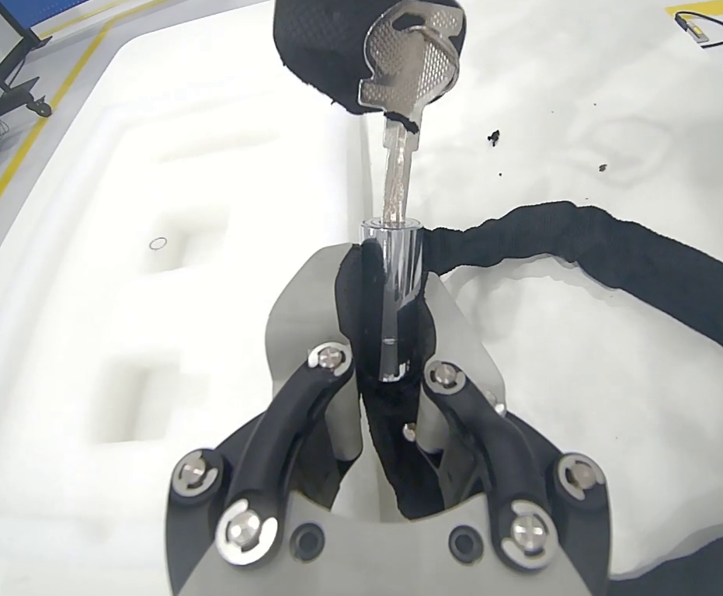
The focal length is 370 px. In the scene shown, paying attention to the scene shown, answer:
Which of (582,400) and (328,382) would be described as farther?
(582,400)

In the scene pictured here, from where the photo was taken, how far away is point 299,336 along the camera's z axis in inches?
3.48

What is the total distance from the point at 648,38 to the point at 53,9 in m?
3.79

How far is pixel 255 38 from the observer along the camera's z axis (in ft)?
1.30

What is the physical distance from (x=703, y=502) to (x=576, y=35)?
0.35 m

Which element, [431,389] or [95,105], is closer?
[431,389]

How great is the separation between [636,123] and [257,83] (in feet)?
0.91

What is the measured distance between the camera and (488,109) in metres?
0.27

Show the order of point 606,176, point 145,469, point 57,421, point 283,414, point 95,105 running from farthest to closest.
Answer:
point 95,105, point 606,176, point 57,421, point 145,469, point 283,414

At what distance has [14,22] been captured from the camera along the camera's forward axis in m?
2.54

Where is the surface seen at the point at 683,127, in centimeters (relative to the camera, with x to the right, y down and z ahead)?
(21.5, -11.4, 21.9)

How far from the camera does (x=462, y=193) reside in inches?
9.25

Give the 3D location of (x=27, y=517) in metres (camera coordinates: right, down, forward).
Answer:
(-0.142, 0.093, 0.157)

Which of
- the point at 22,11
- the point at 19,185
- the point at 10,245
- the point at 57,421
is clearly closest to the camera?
the point at 57,421

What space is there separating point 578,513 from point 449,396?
31mm

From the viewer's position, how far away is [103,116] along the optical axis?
0.962 ft

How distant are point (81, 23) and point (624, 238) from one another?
150.92 inches

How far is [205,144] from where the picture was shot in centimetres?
26.6

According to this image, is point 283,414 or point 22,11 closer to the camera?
point 283,414

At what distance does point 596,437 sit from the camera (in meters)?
0.15

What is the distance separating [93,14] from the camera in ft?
8.46

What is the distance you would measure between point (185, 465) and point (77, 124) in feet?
1.54

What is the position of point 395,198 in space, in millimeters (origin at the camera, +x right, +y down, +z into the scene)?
(10, -28, 103)
